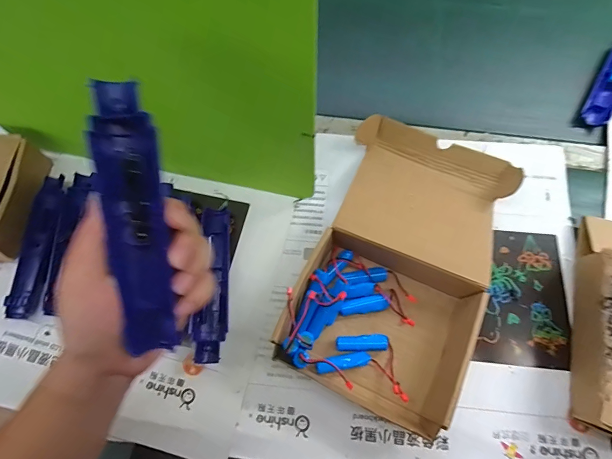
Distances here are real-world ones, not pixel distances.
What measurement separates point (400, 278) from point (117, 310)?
0.28 meters

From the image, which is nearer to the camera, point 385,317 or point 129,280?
point 129,280

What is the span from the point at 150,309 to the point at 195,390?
0.17 m

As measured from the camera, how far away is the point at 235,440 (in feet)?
1.11

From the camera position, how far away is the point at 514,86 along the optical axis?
486mm

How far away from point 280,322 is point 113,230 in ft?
0.57

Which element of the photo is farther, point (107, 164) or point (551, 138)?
point (551, 138)

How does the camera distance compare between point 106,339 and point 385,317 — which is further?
point 385,317

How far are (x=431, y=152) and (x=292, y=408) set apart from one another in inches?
12.87

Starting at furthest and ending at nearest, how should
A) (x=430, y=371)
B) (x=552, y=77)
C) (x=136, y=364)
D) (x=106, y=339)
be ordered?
(x=552, y=77), (x=430, y=371), (x=136, y=364), (x=106, y=339)

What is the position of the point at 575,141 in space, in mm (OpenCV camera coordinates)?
(342, -111, 449)

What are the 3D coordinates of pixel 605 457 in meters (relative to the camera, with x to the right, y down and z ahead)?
(0.276, 0.210, 0.329)

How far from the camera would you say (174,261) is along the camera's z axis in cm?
22.1

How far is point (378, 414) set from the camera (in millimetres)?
347

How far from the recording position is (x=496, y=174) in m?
0.41

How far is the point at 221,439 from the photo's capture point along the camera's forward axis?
338mm

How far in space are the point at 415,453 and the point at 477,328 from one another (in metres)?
0.13

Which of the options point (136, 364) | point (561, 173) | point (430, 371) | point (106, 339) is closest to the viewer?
point (106, 339)

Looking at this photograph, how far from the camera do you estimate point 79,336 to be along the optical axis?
201 mm

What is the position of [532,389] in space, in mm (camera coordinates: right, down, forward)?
(224, 159, 352)

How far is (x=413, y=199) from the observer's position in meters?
0.41

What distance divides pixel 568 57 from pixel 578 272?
1.018 ft

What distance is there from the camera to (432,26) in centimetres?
50.1
